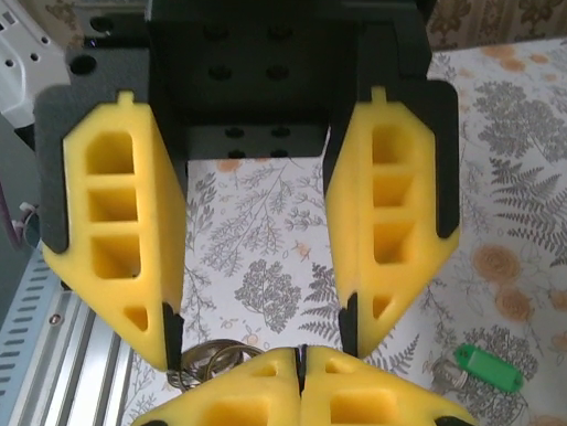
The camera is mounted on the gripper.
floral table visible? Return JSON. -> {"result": true}
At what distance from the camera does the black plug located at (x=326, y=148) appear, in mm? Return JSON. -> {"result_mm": null}
